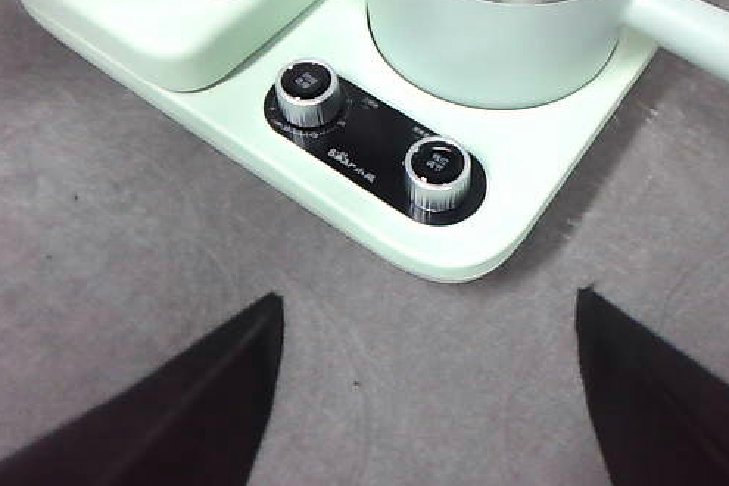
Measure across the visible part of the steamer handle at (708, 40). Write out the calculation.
Real size ≈ 2.9 cm
Endpoints: (696, 65), (724, 10)
Size in the image = √((724 - 696)² + (65 - 10)²) = 62 px
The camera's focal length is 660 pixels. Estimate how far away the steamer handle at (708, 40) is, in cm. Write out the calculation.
Distance from the camera = focal length × real size / size in the image = 660 × 2.9 / 62 = 30.9 cm
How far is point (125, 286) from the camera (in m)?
0.36
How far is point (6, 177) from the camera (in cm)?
39.7
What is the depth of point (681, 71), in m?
0.46
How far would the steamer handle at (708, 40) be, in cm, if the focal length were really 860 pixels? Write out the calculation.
Distance from the camera = focal length × real size / size in the image = 860 × 2.9 / 62 = 40.2 cm
